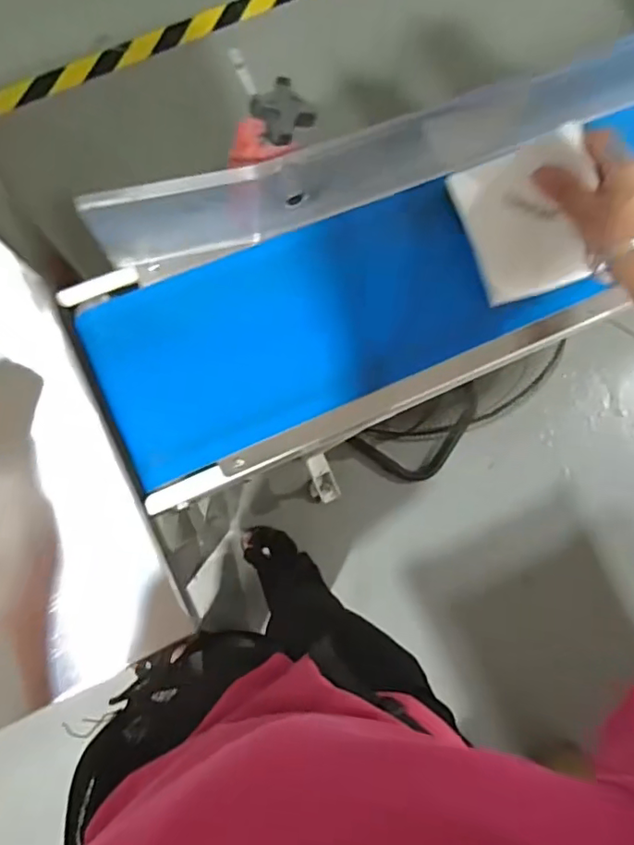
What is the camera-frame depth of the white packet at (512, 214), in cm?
47.9
